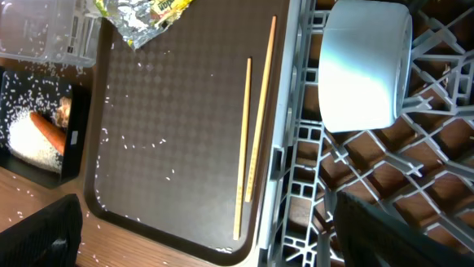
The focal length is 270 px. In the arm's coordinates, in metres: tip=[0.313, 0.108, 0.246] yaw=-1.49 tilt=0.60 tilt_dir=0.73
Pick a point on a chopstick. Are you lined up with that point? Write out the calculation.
Chopstick: pixel (250, 185)
Where the gripper would land if it went straight down: (279, 161)
Error right in the image ~ -0.050 m
Error up in the image ~ -0.043 m
Image right, in the arm's axes = (cos(yaw), sin(yaw)) = (cos(-1.49), sin(-1.49)) = (0.081, -0.997)
Image up, in the arm's axes = (-sin(yaw), cos(yaw)) = (0.997, 0.081)
Move = error right * image right + error up * image up = -0.050 * (0.081, -0.997) + (-0.043) * (0.997, 0.081) = (-0.047, 0.046) m
Goal = tip + move = (0.313, 0.108) + (-0.047, 0.046) = (0.266, 0.154) m
Length of the move = sqrt((-0.047)**2 + 0.046**2) = 0.066 m
Lined up (within 0.02 m)? 0.066 >= 0.02, so no
